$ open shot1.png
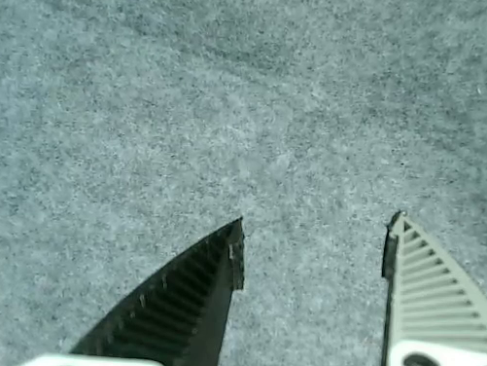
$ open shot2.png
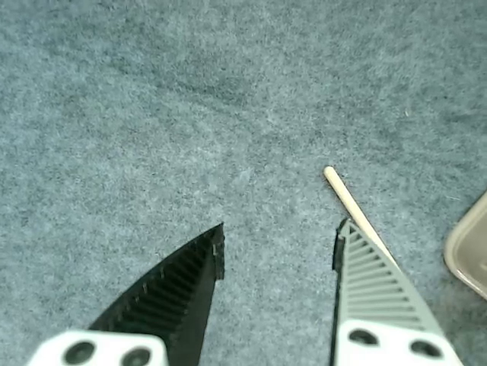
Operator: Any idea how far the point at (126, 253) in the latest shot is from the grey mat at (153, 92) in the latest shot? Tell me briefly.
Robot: Best guess: 8.9 cm.
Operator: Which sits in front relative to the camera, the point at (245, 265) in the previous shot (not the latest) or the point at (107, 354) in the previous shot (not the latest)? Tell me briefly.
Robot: Should be the point at (107, 354) in the previous shot (not the latest).
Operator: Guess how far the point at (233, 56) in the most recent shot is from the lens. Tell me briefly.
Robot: The camera is 17.2 cm from the point at (233, 56) in the most recent shot.
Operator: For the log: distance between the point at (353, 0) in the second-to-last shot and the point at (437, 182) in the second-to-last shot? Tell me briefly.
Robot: ~8.5 cm
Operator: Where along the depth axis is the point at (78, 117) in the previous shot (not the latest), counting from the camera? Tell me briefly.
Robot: Roughly 19.7 cm.
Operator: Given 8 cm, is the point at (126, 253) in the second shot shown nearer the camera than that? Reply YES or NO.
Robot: NO.
